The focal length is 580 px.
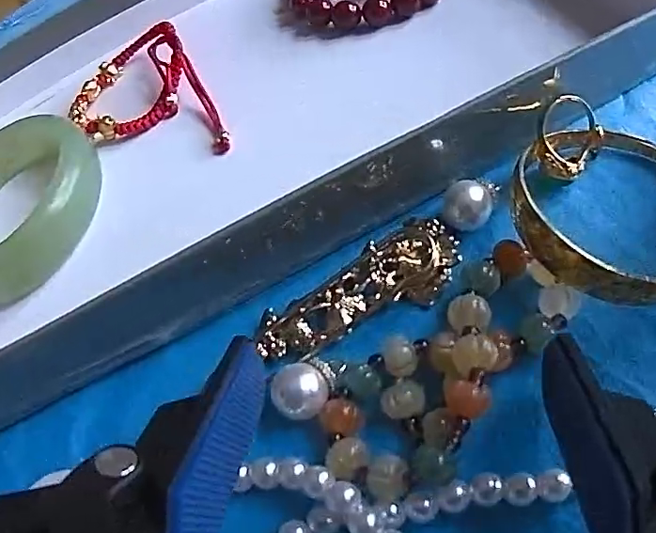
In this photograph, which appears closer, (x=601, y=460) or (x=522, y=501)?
(x=601, y=460)

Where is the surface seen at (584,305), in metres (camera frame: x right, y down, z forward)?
(0.064, 0.011, 0.137)

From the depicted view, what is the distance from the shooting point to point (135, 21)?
0.246 m

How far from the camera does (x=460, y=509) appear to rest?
117 millimetres

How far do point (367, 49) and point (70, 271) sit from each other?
13.2cm

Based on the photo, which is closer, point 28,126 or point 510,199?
point 510,199

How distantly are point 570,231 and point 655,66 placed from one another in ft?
0.242

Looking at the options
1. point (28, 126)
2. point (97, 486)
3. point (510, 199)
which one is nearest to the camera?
point (97, 486)

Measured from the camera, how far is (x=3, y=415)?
152 millimetres

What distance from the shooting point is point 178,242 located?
6.98 inches

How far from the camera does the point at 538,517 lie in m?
0.114

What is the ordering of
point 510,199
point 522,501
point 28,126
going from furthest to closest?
point 28,126 → point 510,199 → point 522,501

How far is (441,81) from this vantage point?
18.8cm

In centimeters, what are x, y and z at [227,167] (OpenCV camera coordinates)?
(-3.4, -3.2, 18.9)

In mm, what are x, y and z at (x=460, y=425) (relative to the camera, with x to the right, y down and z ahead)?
(27, 35, 119)

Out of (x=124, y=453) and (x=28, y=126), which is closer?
(x=124, y=453)

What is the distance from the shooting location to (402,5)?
20.4 centimetres

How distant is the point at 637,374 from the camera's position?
0.406ft

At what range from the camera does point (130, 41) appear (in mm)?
250

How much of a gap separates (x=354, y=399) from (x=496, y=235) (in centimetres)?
5.9

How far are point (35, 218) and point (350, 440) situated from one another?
12.1 centimetres

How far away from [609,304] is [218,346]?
0.104 meters

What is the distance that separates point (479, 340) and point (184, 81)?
160mm
